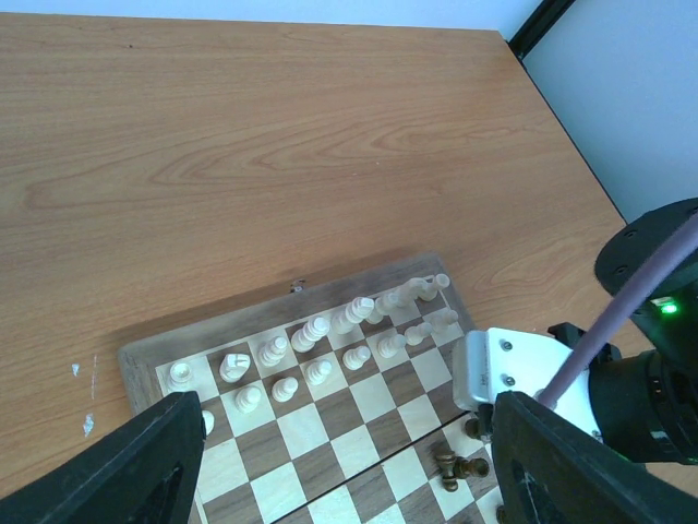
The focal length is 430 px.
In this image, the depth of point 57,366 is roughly 0.287 meters.
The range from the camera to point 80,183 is 0.345 meters.
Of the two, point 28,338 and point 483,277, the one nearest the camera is point 28,338.
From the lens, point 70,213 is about 0.332 meters away.
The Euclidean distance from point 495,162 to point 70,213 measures 0.479 meters.
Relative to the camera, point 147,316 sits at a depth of 0.322 meters.
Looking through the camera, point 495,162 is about 0.556 meters away.
